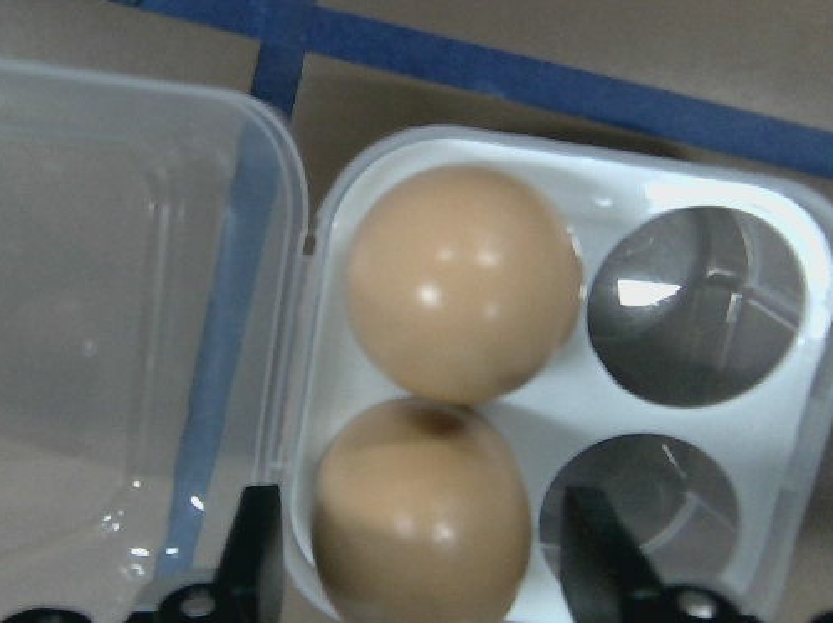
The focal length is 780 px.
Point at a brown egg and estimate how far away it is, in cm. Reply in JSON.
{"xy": [419, 530], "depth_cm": 12.8}
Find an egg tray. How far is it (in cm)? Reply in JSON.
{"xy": [688, 394], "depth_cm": 15.7}
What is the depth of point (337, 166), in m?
0.17
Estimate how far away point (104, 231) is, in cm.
17.1
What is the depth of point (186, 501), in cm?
18.2
